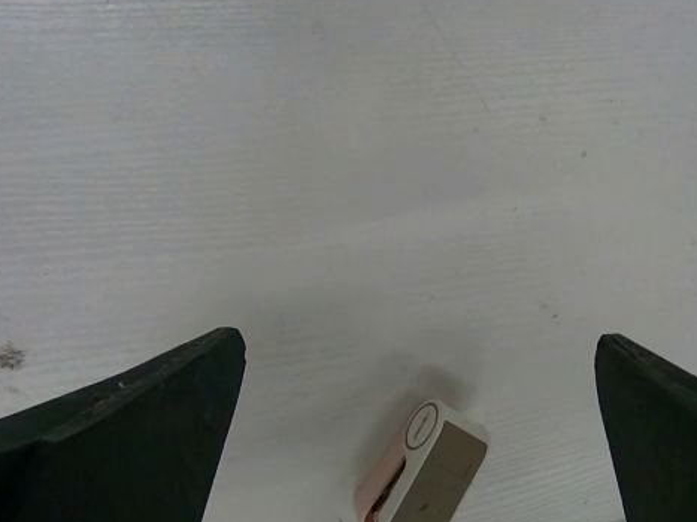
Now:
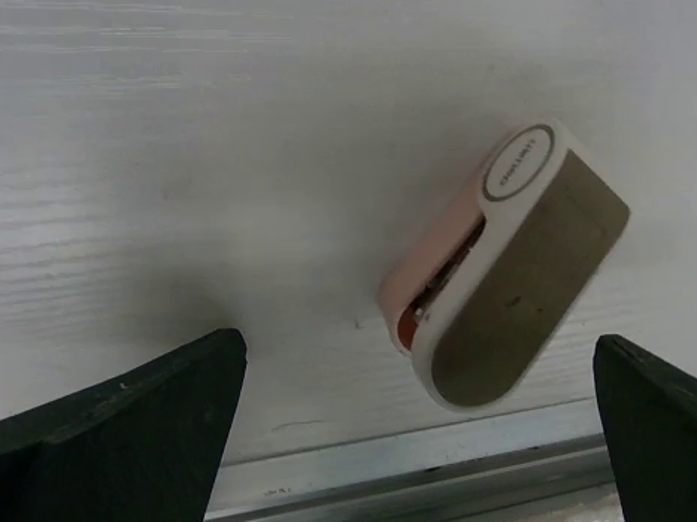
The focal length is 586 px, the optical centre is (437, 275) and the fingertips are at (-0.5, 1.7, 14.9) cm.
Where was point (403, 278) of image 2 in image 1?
[367, 490]
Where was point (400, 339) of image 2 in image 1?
out of view
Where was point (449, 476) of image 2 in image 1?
out of view
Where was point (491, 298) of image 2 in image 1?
[410, 507]
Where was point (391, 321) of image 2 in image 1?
[361, 519]
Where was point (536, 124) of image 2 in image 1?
[430, 402]
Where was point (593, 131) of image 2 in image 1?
[473, 391]
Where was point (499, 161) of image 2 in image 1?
[413, 423]
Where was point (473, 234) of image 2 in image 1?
[400, 468]
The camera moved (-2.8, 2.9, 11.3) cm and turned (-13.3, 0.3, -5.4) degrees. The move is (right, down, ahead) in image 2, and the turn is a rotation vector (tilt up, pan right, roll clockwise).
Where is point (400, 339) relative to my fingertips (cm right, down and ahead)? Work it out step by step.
Same point in image 1: out of view, so can't triangulate
Depth ≈ 14.4 cm
Right of the camera = (x - centre x) * depth / focal length = (400 - 437) * 14.4 / 586 = -0.9 cm
Down from the camera = (y - centre y) * depth / focal length = (339 - 275) * 14.4 / 586 = 1.6 cm
From the fingertips = (right, down, depth) - fingertips = (-0.9, 1.6, 14.4) - (-0.5, 1.7, 14.9) = (-0.4, -0.1, -0.5) cm
Would the fingertips close on that exact spot? yes
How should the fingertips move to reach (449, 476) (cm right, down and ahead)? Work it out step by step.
Same point in image 1: out of view, so can't triangulate
Depth ≈ 19.8 cm
Right of the camera = (x - centre x) * depth / focal length = (449 - 437) * 19.8 / 586 = 0.4 cm
Down from the camera = (y - centre y) * depth / focal length = (476 - 275) * 19.8 / 586 = 6.8 cm
From the fingertips = (right, down, depth) - fingertips = (0.4, 6.8, 19.8) - (-0.5, 1.7, 14.9) = (0.9, 5.1, 4.9) cm
Would the fingertips close on that exact spot? no
